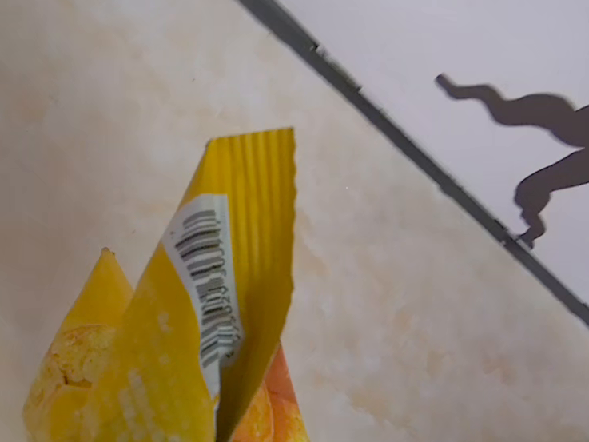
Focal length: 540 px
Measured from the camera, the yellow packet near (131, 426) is 0.078 m away.
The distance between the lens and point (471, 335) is 0.410 m.
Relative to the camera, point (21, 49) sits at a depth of 0.217 m.
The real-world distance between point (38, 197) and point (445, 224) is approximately 0.296 m.
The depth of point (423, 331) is 0.372 m.
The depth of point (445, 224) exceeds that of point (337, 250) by 0.088 m.
